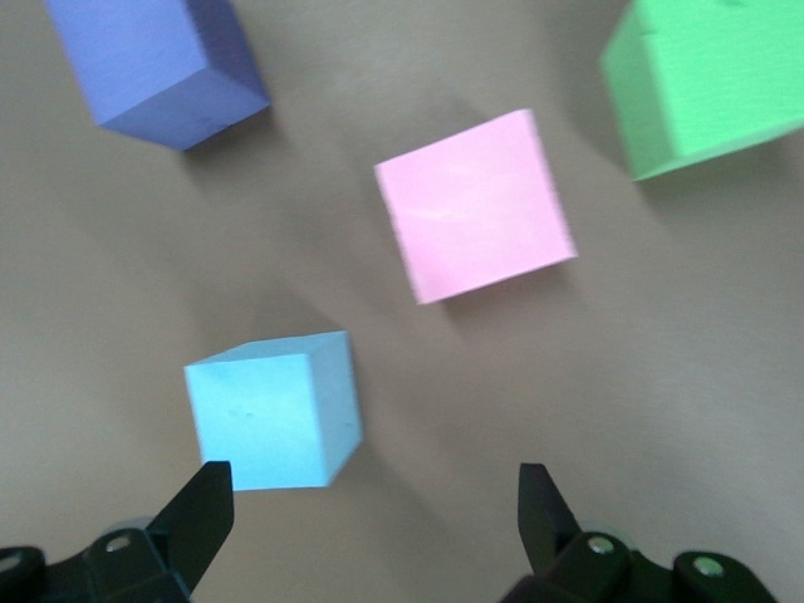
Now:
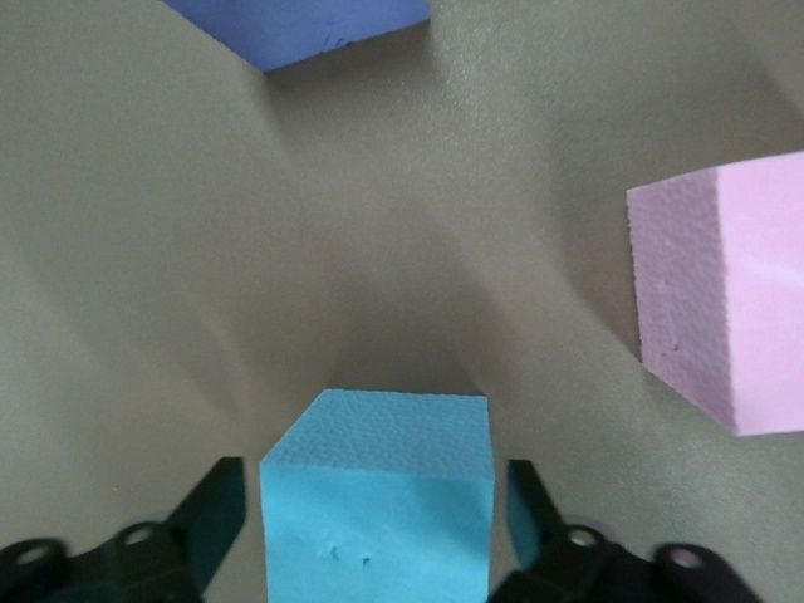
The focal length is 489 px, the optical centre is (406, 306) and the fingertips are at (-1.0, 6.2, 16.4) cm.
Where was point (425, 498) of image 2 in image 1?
[273, 370]
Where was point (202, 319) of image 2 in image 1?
[171, 309]
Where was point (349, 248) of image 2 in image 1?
[251, 249]
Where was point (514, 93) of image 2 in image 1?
[326, 138]
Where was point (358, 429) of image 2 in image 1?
[251, 350]
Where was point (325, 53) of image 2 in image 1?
[217, 134]
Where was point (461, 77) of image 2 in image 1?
[296, 134]
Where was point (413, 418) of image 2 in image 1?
[285, 341]
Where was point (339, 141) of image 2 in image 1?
[233, 184]
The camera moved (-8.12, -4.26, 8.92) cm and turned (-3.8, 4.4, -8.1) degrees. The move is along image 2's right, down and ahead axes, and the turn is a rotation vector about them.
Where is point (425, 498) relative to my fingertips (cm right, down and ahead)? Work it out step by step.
Same point in image 1: (273, 370)
Lens distortion: small
Without the rotation = (273, 370) rotated by (3.8, -4.4, 8.1) degrees = (227, 316)
Parallax in x = 227 - 425 = -198 px
Pixels from centre = 227 - 406 = -179 px
Depth = (focal length * move right - pixels from centre * move ahead) / parallax = (489 * (-8.12) - (-179) * 8.92) / (-198) = (-3970.68 - (-1596.68)) / (-198) = -2374 / (-198) = 12.0 cm
Right of the camera = (x - centre x) * depth / focal length = (425 - 406) * 12.0 / 489 = 0.5 cm
Down from the camera = (y - centre y) * depth / focal length = (498 - 306) * 12.0 / 489 = 4.7 cm
Offset = (right, down, depth) - fingertips = (0.5, 4.7, 12.0) - (-1.0, 6.2, 16.4) = (1.5, -1.5, -4.4) cm
Between the fingers? no
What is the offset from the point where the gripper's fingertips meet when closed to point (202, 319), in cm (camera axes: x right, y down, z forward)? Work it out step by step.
Same point in image 1: (171, 309)
Lens distortion: small
Without the rotation = (171, 309) rotated by (3.8, -4.4, 8.1) degrees = (126, 239)
Parallax in y = 239 - 319 = -80 px
Pixels from centre = 239 - 306 = -67 px
Depth = (focal length * move down - pixels from centre * move ahead) / parallax = (489 * (-4.26) - (-67) * 8.92) / (-80) = (-2083.14 - (-597.64)) / (-80) = -1485.5 / (-80) = 18.6 cm
Right of the camera = (x - centre x) * depth / focal length = (202 - 406) * 18.6 / 489 = -7.8 cm
Down from the camera = (y - centre y) * depth / focal length = (319 - 306) * 18.6 / 489 = 0.5 cm
Offset = (right, down, depth) - fingertips = (-7.8, 0.5, 18.6) - (-1.0, 6.2, 16.4) = (-6.8, -5.7, 2.2) cm
Between the fingers? no
